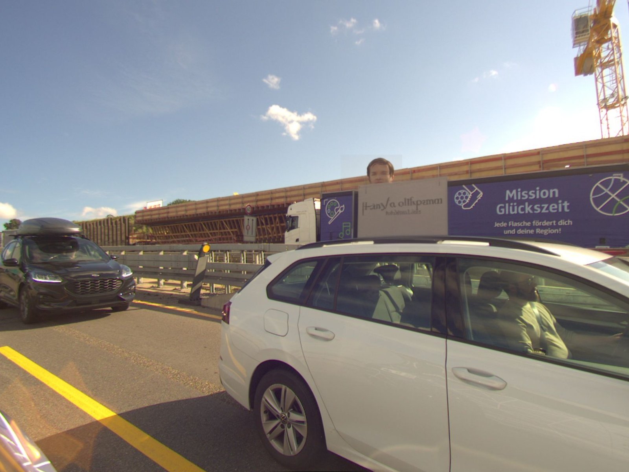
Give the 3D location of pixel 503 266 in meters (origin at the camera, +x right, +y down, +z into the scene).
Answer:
(0.90, 0.14, 1.84)

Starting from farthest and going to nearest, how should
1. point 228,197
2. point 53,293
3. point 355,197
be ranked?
1. point 228,197
2. point 355,197
3. point 53,293

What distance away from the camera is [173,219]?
41.9 metres

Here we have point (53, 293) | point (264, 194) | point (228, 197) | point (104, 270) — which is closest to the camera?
point (53, 293)

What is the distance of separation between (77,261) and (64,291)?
1.21 metres

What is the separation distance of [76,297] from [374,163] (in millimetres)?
21073

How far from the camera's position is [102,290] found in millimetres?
7781

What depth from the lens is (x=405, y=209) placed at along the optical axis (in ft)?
59.7

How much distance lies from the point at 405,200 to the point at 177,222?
31.1m

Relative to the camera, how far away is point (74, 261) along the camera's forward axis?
8.42 metres

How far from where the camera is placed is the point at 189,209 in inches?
1578

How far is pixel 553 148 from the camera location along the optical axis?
19.3 m

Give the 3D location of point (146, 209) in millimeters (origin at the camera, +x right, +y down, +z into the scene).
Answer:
(-20914, -3220, 49297)

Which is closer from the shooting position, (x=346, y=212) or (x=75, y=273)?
(x=75, y=273)

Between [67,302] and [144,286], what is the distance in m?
5.60

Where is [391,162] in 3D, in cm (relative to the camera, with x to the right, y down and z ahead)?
(500, -462, 2520)

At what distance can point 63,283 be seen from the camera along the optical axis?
7.33 metres

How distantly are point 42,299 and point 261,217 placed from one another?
1178 inches

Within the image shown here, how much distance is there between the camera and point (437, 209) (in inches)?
678

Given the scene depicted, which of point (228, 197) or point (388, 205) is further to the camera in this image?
point (228, 197)

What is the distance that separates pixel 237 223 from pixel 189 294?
103 ft

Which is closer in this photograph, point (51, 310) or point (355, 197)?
point (51, 310)

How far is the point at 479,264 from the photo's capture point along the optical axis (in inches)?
75.6
